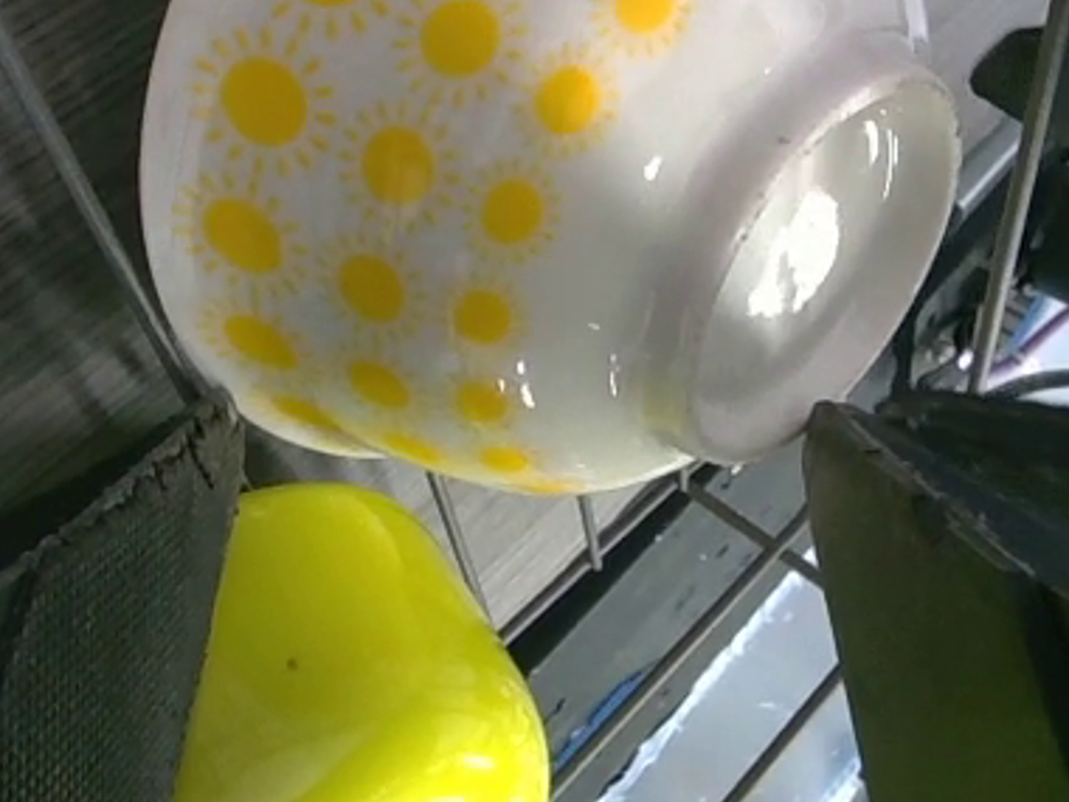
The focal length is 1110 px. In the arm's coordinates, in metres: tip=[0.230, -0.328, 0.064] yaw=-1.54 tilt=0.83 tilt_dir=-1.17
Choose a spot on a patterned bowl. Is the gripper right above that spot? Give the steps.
Patterned bowl: pixel (549, 153)
Spot straight below the gripper: (307, 258)
Offset right in the image ≈ -0.016 m (measured in the arm's xy plane; from this camera angle, the point appears right of the landing spot)
Offset up in the image ≈ 0.053 m
Image right, in the arm's axes = (cos(yaw), sin(yaw)) = (cos(-1.54), sin(-1.54)) = (0.031, -1.000)
Image up, in the arm's axes = (-sin(yaw), cos(yaw)) = (1.000, 0.031)
Move = offset right · image right + offset up · image up = -0.016 · (0.031, -1.000) + 0.053 · (1.000, 0.031) = (0.053, 0.018) m
Target = tip + move = (0.230, -0.328) + (0.053, 0.018) = (0.283, -0.310) m
Length of the move = √(0.053² + 0.018²) = 0.056 m
Lined up (within 0.02 m)? 0.056 ≥ 0.02, so no
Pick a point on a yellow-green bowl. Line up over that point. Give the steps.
Yellow-green bowl: pixel (364, 772)
Spot straight below the gripper: (307, 258)
Offset right in the image ≈ -0.042 m (measured in the arm's xy plane; from this camera angle, the point appears right of the landing spot)
Offset up in the image ≈ -0.022 m
Image right, in the arm's axes = (cos(yaw), sin(yaw)) = (cos(-1.54), sin(-1.54)) = (0.031, -1.000)
Image up, in the arm's axes = (-sin(yaw), cos(yaw)) = (1.000, 0.031)
Move = offset right · image right + offset up · image up = -0.042 · (0.031, -1.000) + (-0.022) · (1.000, 0.031) = (-0.023, 0.041) m
Target = tip + move = (0.230, -0.328) + (-0.023, 0.041) = (0.207, -0.287) m
Length of the move = √((-0.023)² + 0.041²) = 0.047 m
Lined up to begin with (within 0.02 m)? 0.047 ≥ 0.02, so no
